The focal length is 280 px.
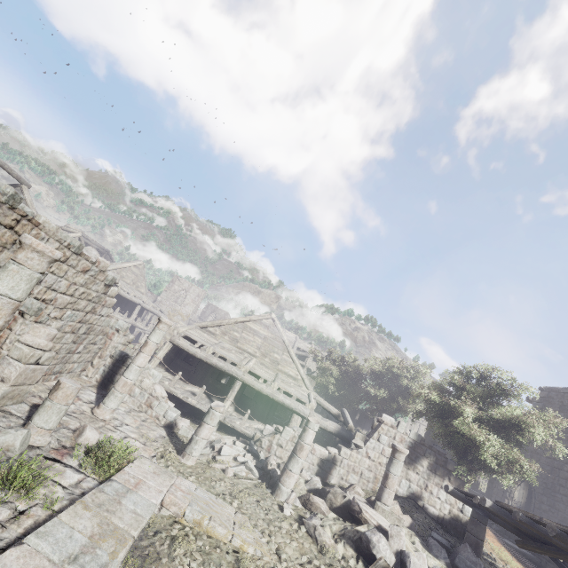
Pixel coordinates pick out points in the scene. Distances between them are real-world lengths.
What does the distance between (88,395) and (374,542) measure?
11.1m

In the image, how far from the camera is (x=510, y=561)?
1245cm

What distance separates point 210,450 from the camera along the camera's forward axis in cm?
1139

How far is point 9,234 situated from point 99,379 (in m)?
8.44

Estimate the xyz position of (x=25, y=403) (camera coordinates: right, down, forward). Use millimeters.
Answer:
(-7686, 3546, 8438)

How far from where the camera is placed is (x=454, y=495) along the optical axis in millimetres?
10914

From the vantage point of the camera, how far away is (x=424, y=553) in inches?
327

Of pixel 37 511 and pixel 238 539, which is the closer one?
pixel 37 511

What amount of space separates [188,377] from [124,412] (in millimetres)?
5741

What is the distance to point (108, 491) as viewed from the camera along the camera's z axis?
595cm

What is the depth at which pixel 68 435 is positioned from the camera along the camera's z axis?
26.3 feet

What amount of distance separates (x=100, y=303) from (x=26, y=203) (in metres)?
17.6

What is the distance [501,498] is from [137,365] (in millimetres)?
23915

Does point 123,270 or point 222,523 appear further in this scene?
point 123,270

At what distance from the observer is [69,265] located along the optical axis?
8719mm

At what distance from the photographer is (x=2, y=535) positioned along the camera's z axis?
421cm

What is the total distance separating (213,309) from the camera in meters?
71.9

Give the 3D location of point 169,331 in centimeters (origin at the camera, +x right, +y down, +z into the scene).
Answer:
(-1858, 767, 4591)

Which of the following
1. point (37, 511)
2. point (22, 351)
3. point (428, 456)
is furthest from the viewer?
point (428, 456)

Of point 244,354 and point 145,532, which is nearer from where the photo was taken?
point 145,532

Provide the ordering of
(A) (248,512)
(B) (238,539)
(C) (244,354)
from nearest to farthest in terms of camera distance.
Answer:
(B) (238,539) < (A) (248,512) < (C) (244,354)

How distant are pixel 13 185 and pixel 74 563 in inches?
1091

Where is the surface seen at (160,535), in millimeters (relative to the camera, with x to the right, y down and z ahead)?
(-2706, 5499, 6207)
